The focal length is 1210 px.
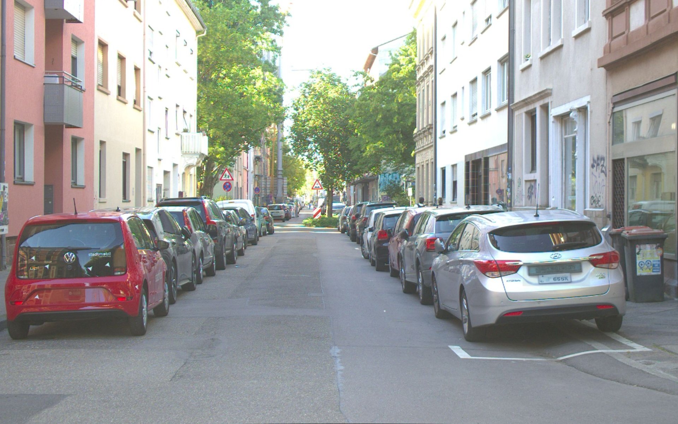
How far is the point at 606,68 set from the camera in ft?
76.5

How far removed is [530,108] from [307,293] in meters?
12.9

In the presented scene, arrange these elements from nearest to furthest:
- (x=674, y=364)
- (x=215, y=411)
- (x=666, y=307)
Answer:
(x=215, y=411) → (x=674, y=364) → (x=666, y=307)

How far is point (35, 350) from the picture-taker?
42.9ft

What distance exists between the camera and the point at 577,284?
13.2 metres

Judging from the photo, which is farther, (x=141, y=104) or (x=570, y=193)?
(x=141, y=104)

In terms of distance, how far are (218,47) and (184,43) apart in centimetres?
1463

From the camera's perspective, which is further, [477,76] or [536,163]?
[477,76]

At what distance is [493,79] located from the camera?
39019mm

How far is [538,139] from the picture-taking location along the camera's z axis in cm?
3099

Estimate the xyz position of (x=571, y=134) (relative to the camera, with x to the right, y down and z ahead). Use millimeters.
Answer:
(5274, -1638, 27223)

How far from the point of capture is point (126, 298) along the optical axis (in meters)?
14.0

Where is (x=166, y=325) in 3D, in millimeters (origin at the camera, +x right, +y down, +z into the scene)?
(-2188, 1504, 15589)

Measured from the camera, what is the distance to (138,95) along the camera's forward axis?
1653 inches

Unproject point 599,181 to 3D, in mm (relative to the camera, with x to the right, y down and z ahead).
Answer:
(5404, -546, 24889)

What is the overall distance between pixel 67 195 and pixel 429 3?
105ft

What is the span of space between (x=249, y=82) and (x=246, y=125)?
239 inches

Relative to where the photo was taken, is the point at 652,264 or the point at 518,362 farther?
the point at 652,264

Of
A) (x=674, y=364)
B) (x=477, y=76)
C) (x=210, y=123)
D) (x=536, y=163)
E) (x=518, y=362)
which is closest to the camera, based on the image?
(x=674, y=364)

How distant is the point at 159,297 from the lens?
14579mm

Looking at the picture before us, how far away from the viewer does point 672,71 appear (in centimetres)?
1892

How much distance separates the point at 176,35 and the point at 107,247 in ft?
131

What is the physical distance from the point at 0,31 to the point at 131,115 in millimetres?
16519
